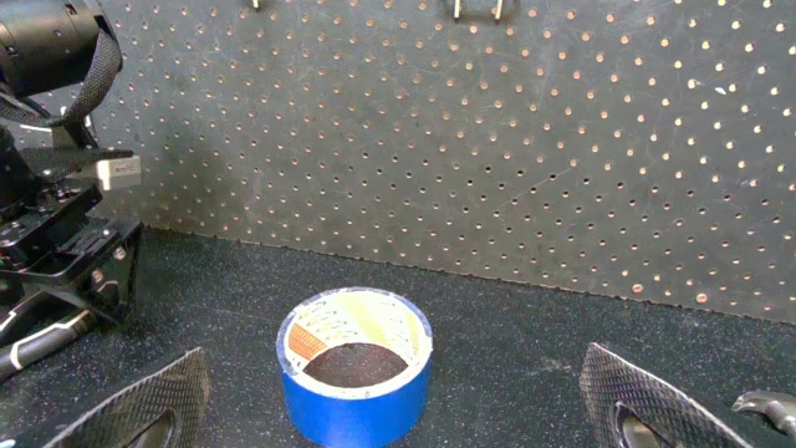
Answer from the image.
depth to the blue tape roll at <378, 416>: 0.223 m
